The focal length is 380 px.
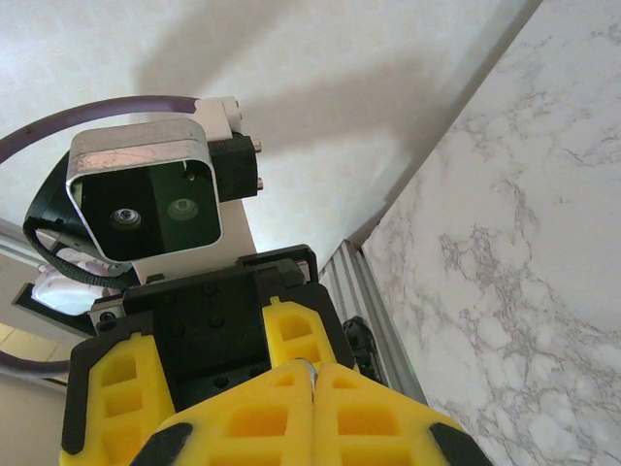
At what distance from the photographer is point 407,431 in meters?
0.062

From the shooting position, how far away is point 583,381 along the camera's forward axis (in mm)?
254

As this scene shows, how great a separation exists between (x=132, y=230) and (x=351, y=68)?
547 mm

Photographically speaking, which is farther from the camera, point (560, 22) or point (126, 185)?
point (560, 22)

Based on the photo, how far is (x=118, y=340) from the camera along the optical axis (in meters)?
0.133

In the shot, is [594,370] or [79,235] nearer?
[79,235]

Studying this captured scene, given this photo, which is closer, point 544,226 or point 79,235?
point 79,235

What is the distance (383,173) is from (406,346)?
0.345 m

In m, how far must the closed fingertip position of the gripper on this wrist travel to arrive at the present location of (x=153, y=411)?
0.053

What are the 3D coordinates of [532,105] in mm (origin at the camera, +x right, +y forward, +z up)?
(251, 428, 148)

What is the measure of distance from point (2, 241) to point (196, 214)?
0.707m

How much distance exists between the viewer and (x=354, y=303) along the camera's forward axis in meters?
0.588

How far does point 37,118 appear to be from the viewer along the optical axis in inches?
23.62

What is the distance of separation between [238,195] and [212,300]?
0.045 meters

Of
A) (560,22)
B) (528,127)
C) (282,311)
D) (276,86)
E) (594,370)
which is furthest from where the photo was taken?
(276,86)

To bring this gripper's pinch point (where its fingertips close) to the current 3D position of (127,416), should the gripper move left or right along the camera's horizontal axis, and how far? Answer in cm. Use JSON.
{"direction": "left", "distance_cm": 5.4}

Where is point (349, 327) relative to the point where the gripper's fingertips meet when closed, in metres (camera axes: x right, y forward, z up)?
(0.055, 0.445, -0.093)

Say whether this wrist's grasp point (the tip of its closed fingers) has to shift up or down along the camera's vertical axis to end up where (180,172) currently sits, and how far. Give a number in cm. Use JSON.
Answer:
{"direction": "up", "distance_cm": 5.6}

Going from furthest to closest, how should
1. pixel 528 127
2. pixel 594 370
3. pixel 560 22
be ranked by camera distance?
pixel 560 22 > pixel 528 127 > pixel 594 370

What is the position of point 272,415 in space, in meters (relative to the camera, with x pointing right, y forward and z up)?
(-0.007, 0.071, -0.034)

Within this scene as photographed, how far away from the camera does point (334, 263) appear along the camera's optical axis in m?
0.728

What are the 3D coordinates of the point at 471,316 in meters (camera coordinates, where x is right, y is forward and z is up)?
(0.155, 0.366, -0.078)

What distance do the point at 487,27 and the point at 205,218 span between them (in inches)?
24.97

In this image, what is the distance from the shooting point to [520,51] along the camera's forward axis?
0.498 meters

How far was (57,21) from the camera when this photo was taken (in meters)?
0.529

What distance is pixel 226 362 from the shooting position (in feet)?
0.543

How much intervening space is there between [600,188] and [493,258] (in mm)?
106
